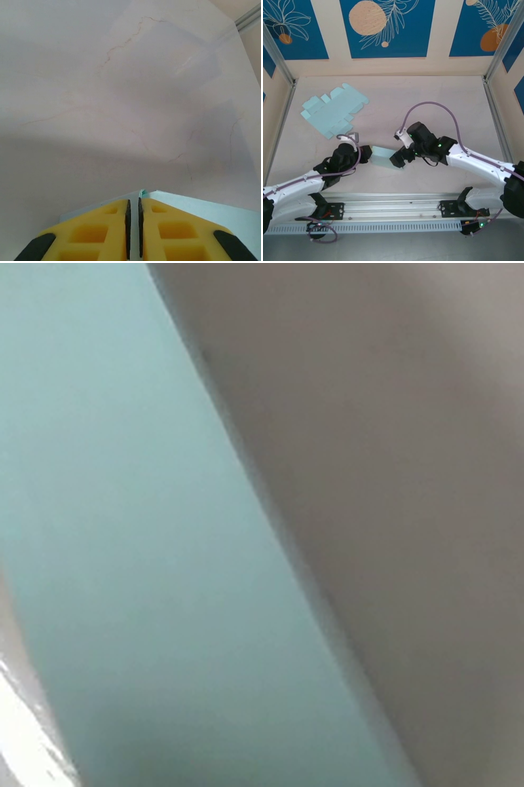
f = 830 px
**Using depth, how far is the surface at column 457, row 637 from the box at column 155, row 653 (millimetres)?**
approximately 112 millimeters

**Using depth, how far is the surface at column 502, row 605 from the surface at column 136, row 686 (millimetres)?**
approximately 119 millimeters

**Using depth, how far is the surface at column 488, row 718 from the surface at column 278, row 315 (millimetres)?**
approximately 124 millimeters

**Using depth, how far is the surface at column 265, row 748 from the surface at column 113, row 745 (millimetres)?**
approximately 22 millimeters

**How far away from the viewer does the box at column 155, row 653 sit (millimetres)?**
approximately 120 millimeters

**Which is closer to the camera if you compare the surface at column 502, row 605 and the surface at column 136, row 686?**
the surface at column 136, row 686

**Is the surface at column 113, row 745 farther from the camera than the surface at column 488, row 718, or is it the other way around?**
the surface at column 488, row 718

